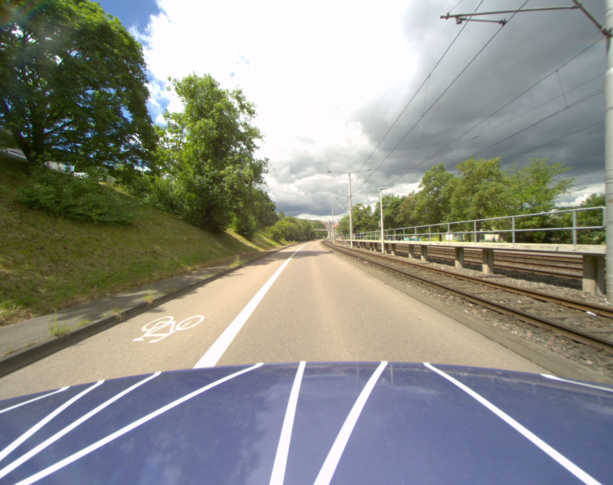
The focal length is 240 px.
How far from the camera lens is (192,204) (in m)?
22.8

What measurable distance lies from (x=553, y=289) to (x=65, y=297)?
12964 millimetres

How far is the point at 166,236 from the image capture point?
13572 mm

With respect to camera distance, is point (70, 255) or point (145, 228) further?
point (145, 228)

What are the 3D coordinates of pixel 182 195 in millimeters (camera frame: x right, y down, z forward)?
(-10964, -4149, 21176)

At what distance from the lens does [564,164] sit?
30.7 m

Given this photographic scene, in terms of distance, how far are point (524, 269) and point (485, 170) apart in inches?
721

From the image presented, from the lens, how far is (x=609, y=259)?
500cm

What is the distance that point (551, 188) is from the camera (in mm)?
31825

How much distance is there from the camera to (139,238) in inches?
446

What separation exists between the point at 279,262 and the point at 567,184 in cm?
4050

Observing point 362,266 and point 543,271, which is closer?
point 543,271

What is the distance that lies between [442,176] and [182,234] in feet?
101

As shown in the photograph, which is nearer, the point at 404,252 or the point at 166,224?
the point at 166,224

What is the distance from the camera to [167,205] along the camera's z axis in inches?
878

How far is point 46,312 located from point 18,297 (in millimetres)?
693

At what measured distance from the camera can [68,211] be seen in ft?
29.9

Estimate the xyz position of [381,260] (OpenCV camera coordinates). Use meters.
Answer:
(5.20, 1.20, 16.82)

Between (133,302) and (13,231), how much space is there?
4.19 meters

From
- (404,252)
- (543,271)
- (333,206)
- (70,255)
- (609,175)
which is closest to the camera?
(609,175)

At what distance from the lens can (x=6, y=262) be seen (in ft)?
18.5

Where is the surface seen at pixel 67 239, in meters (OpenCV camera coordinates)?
(-7.93, -0.11, 7.89)

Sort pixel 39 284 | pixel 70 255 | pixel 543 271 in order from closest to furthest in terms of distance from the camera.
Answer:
pixel 39 284
pixel 70 255
pixel 543 271
